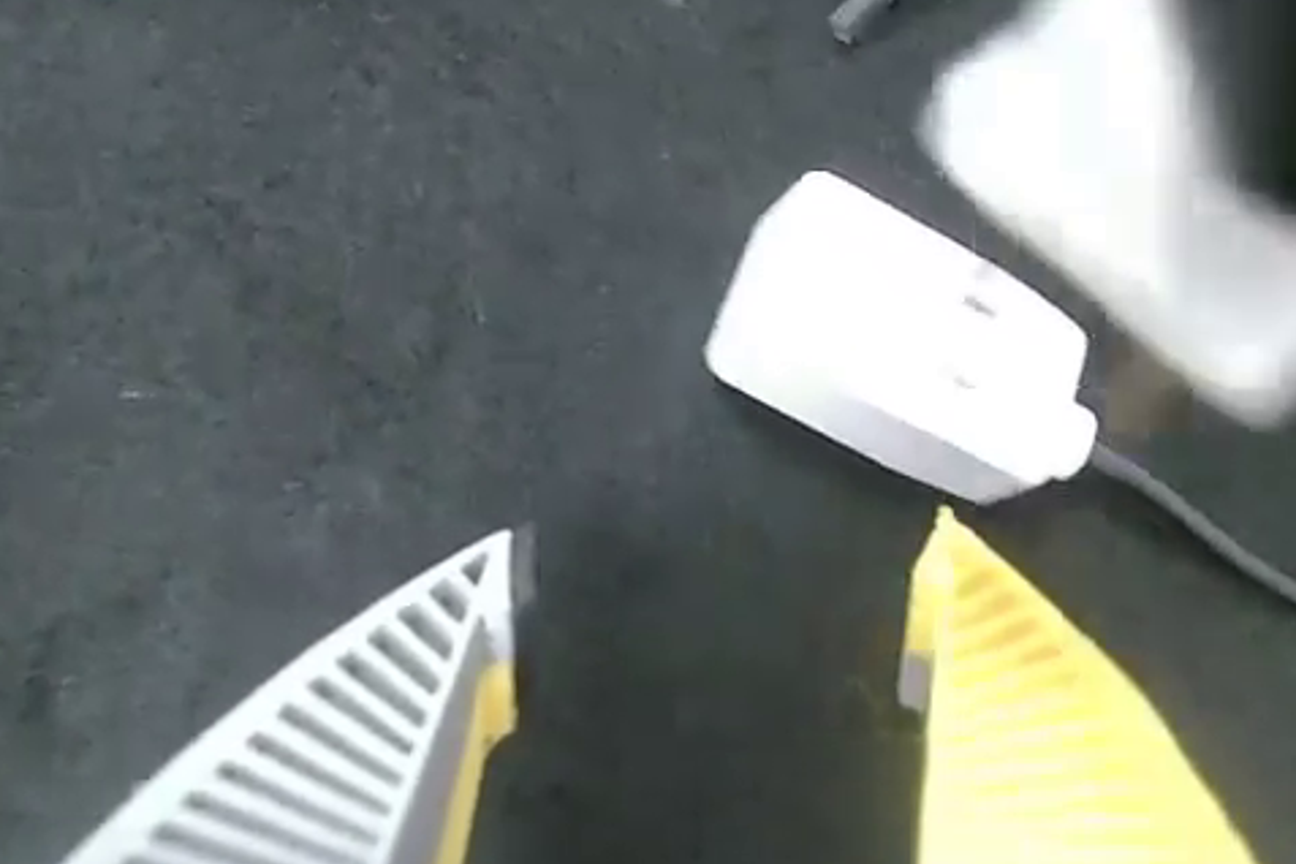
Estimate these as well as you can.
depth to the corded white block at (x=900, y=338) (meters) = 0.170
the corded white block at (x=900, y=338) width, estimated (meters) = 0.033
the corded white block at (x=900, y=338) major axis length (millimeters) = 58
